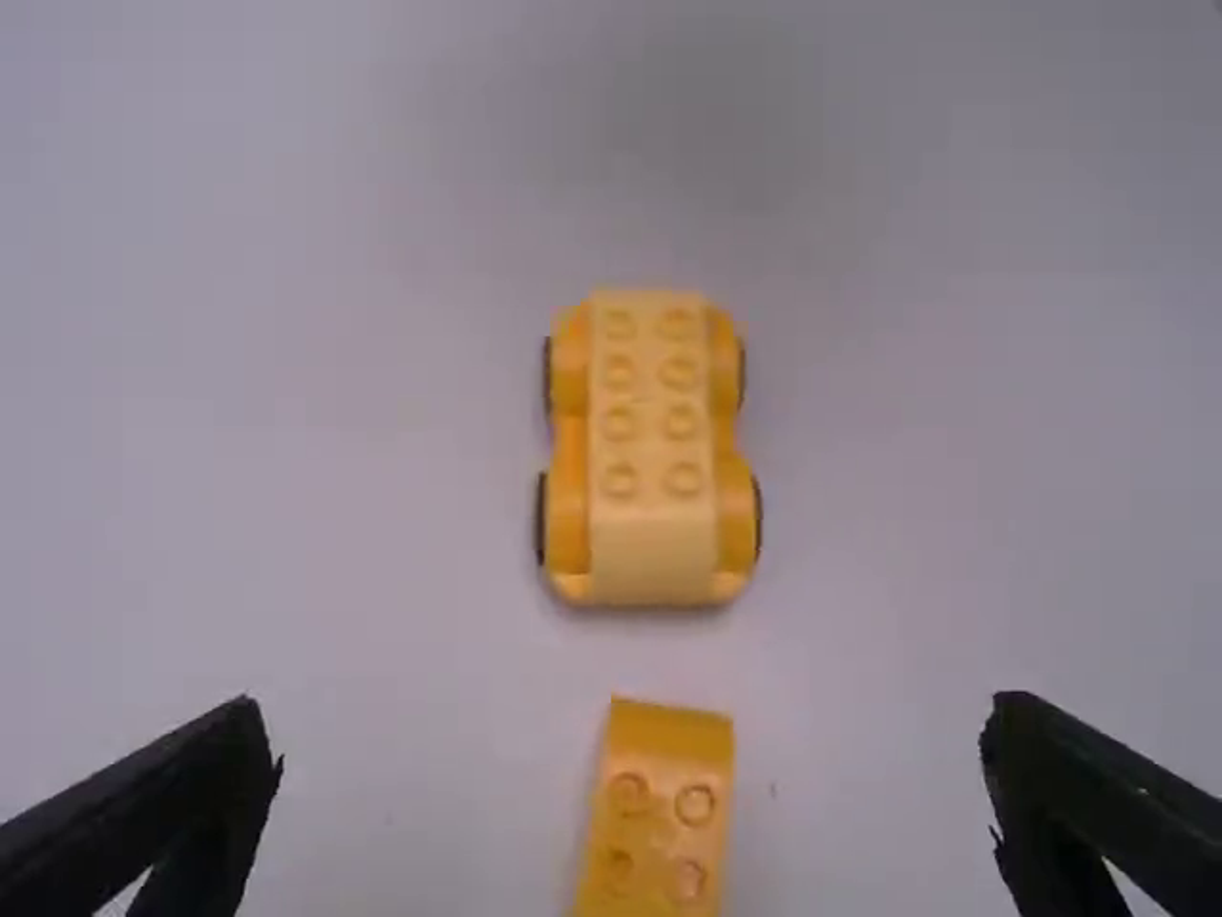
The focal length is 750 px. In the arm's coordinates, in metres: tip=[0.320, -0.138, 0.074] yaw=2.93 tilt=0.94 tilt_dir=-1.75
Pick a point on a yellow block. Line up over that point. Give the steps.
Yellow block: pixel (659, 822)
Spot straight below the gripper: (648, 791)
Offset right in the image ≈ 0.002 m
Offset up in the image ≈ -0.007 m
Image right, in the arm's axes = (cos(yaw), sin(yaw)) = (cos(2.93), sin(2.93)) = (-0.978, 0.210)
Image up, in the arm's axes = (-sin(yaw), cos(yaw)) = (-0.210, -0.978)
Move = offset right * image right + offset up * image up = 0.002 * (-0.978, 0.210) + (-0.007) * (-0.210, -0.978) = (0.000, 0.007) m
Goal = tip + move = (0.320, -0.138) + (0.000, 0.007) = (0.320, -0.131) m
Distance to move = sqrt(0.000^2 + 0.007^2) = 0.007 m
Already lined up (within 0.02 m)? 0.007 < 0.02, so yes
